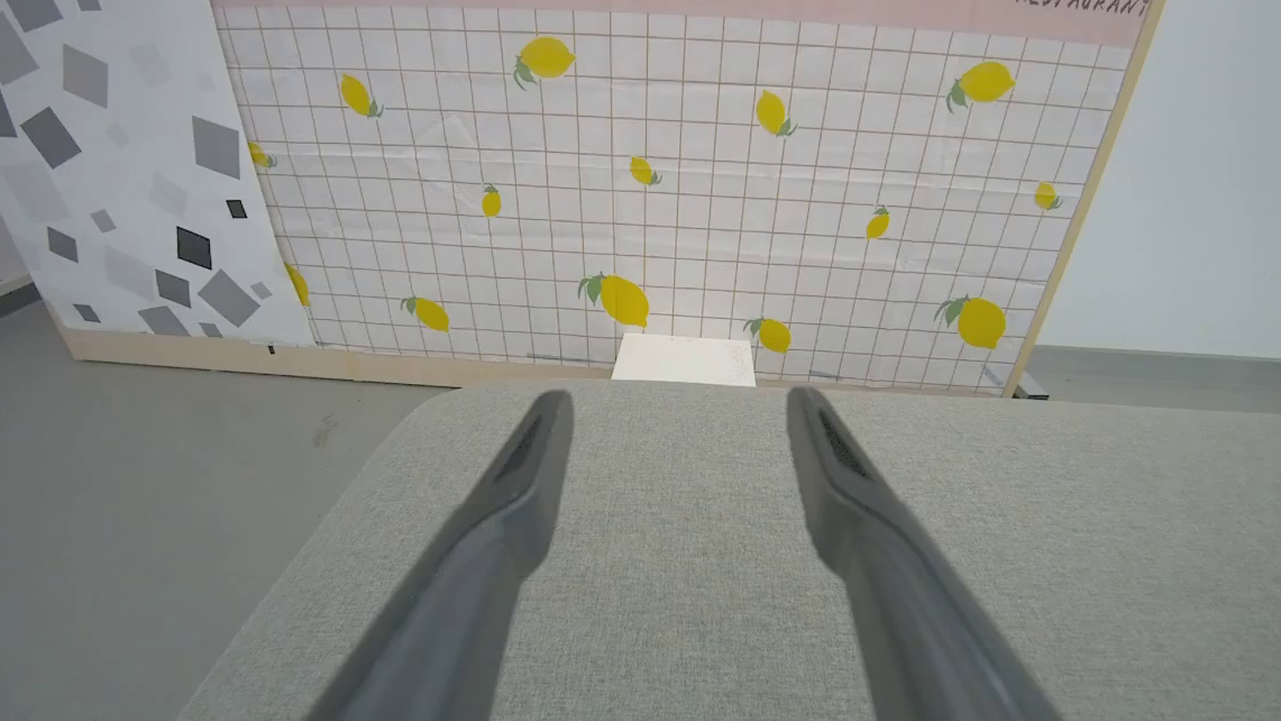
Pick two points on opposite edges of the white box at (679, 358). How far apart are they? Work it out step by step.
True span ≈ 20.9 cm
Edge pixels: (617, 355), (753, 362)
Apparent span = √((753 − 617)² + (362 − 355)²) = 136 px
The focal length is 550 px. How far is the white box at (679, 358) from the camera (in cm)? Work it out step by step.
Distance from the camera = focal length × true span / apparent span = 550 × 20.9 / 136 = 84.5 cm
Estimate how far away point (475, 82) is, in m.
0.735
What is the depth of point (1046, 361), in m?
1.071
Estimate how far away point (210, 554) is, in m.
0.694
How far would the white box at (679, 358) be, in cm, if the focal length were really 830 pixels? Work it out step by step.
Distance from the camera = focal length × true span / apparent span = 830 × 20.9 / 136 = 127.6 cm
